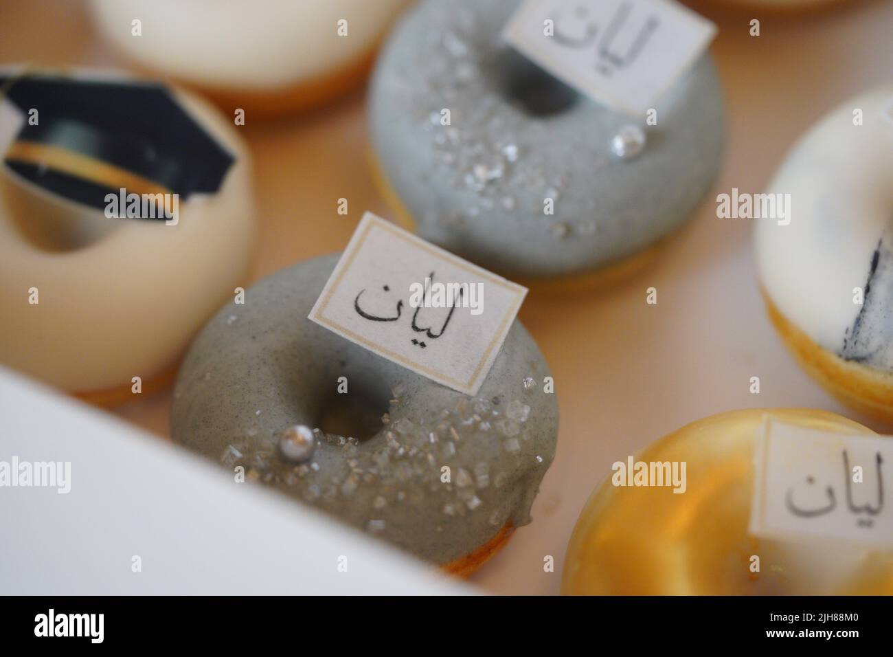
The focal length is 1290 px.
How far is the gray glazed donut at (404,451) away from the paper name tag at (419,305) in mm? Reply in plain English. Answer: The distance is about 26 millimetres.
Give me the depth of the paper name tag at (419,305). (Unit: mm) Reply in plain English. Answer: Close to 230 millimetres.
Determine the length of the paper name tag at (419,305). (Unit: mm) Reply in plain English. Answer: Roughly 32 millimetres at its longest.
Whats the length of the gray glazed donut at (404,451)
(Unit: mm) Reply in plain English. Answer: close to 67 millimetres
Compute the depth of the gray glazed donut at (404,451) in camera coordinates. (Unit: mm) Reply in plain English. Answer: The gray glazed donut at (404,451) sits about 227 millimetres away.
